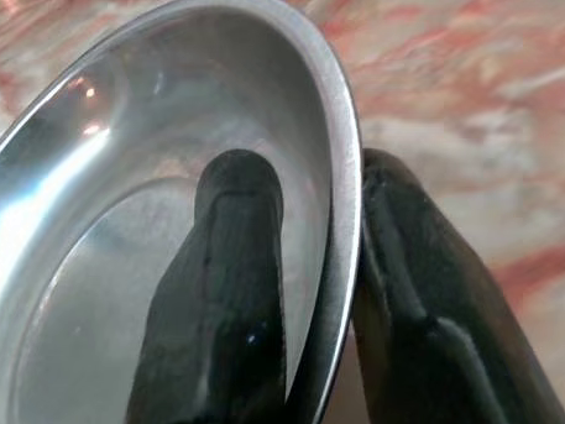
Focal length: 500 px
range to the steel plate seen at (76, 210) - 19.1 centimeters
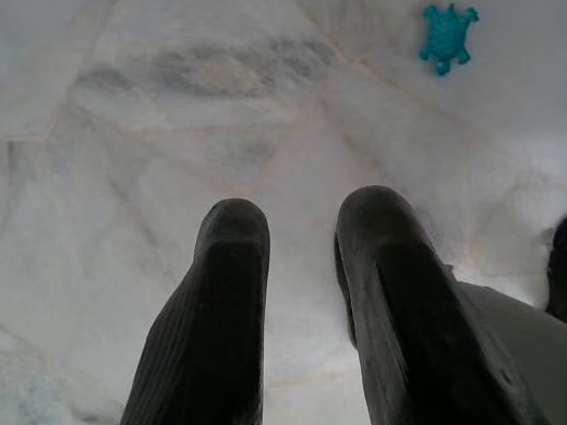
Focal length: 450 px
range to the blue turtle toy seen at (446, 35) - 57.4 centimeters
